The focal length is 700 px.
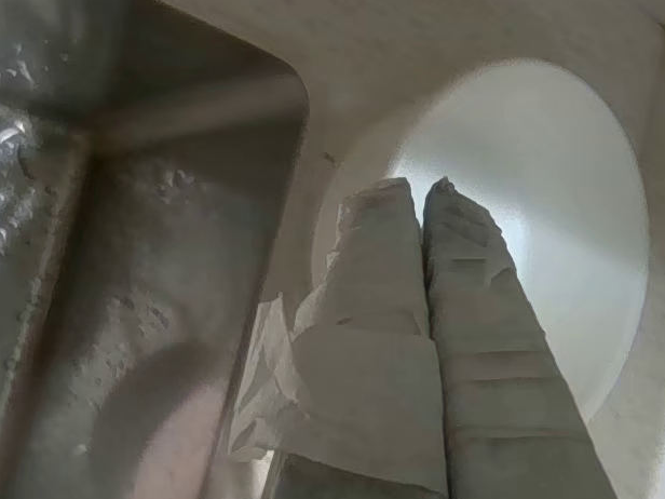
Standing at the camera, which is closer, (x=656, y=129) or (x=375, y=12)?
(x=375, y=12)

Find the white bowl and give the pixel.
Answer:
(571, 184)

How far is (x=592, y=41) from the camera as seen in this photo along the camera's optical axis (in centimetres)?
28.5

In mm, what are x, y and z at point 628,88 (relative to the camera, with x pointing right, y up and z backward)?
(131, 71, -302)

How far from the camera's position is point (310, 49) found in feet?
0.69

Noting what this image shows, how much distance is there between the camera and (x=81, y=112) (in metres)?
0.39

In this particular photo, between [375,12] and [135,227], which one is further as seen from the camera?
[135,227]

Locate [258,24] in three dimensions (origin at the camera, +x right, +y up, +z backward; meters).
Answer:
(-0.022, 0.065, -0.201)

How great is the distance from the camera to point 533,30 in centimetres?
26.4

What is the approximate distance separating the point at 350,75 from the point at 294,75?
0.063 ft

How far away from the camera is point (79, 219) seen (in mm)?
392

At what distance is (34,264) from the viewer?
0.39 m

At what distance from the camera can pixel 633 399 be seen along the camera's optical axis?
0.952 ft

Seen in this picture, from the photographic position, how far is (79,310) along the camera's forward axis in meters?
0.38

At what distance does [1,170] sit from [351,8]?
25.0cm

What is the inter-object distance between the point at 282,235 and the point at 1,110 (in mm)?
226

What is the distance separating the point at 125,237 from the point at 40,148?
0.280 feet
